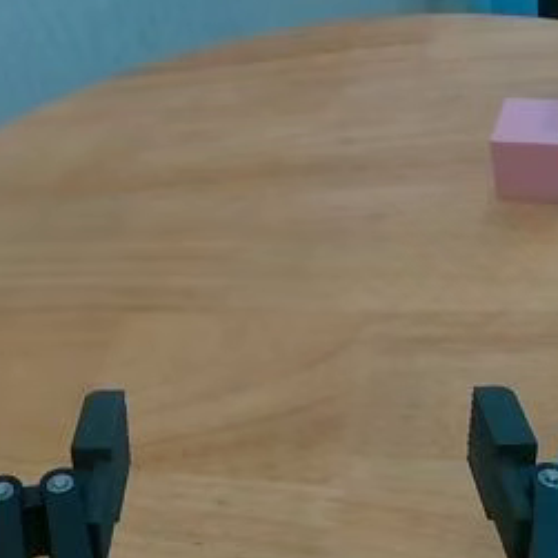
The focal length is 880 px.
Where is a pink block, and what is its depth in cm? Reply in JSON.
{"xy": [536, 130], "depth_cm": 34.8}
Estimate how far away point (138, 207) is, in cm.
43.7
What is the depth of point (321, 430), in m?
0.30
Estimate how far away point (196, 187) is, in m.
0.44
